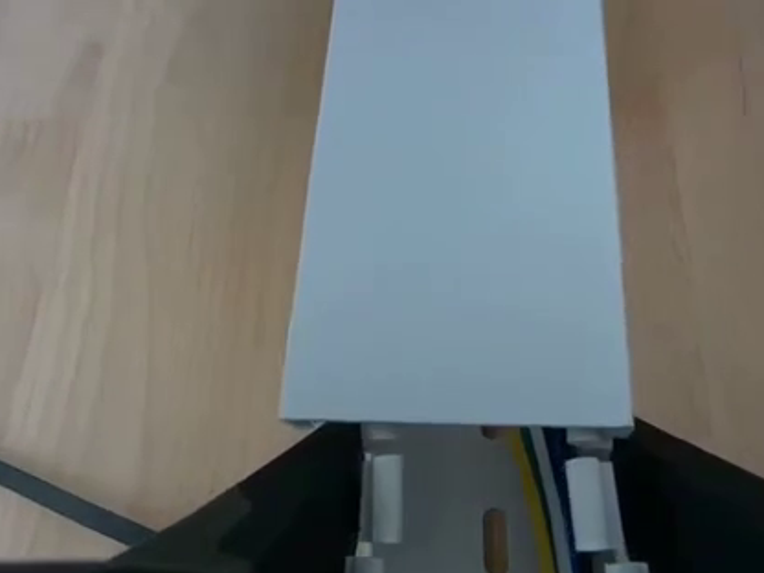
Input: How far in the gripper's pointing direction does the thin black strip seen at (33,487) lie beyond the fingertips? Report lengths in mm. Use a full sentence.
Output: Looking down the gripper's axis, the fingertips are behind the thin black strip seen at (33,487) by 24 mm.
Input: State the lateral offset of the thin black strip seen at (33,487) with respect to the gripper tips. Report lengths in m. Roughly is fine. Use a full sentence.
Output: The lateral offset of the thin black strip seen at (33,487) from the gripper fingertips is 0.11 m to the left.
